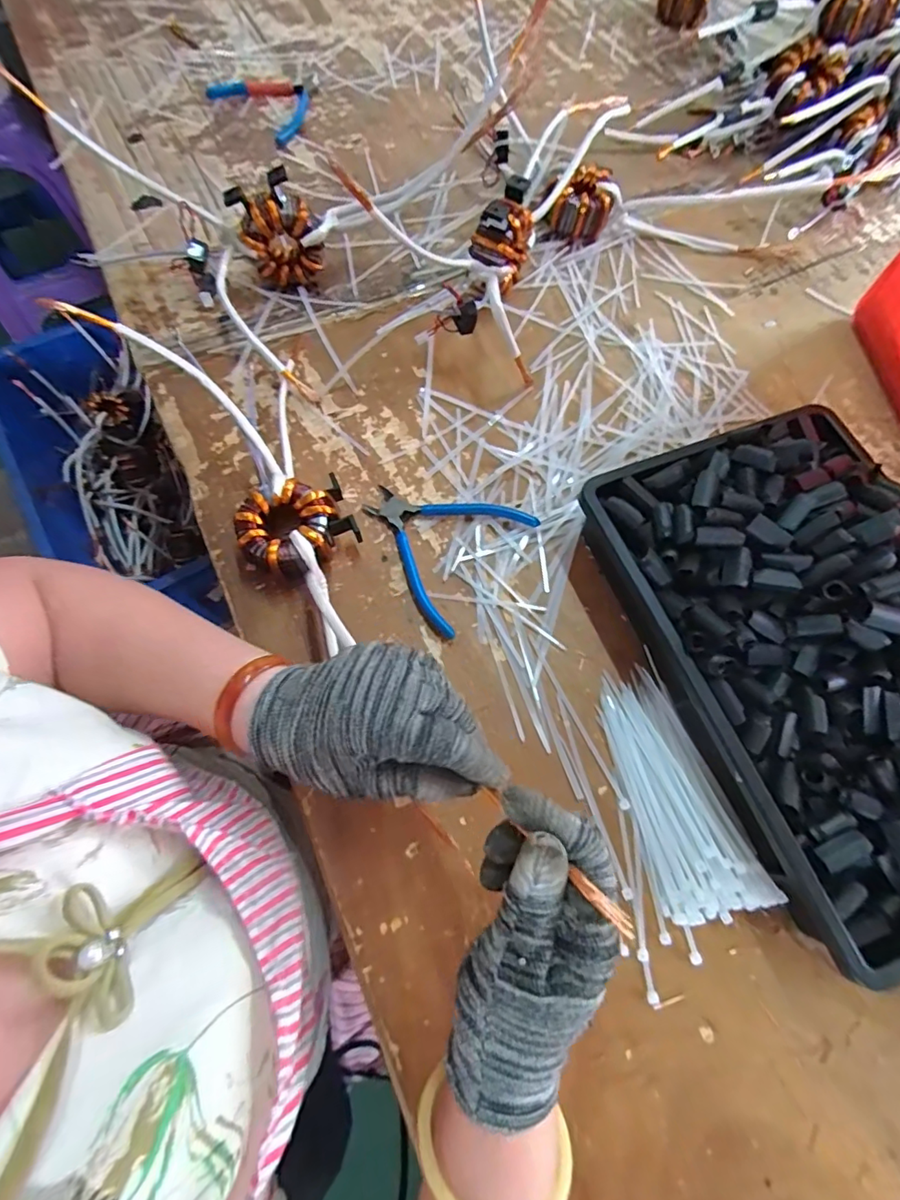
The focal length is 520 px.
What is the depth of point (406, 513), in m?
0.454
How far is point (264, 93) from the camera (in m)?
0.655
